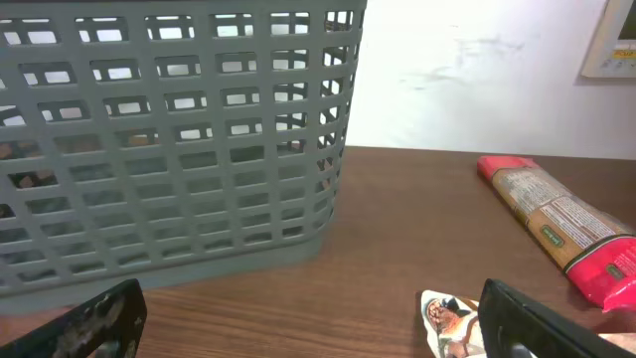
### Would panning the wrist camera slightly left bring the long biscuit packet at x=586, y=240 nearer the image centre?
No.

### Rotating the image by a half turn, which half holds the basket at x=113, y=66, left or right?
Right.

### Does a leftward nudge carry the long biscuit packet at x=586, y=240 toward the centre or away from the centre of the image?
Toward the centre.

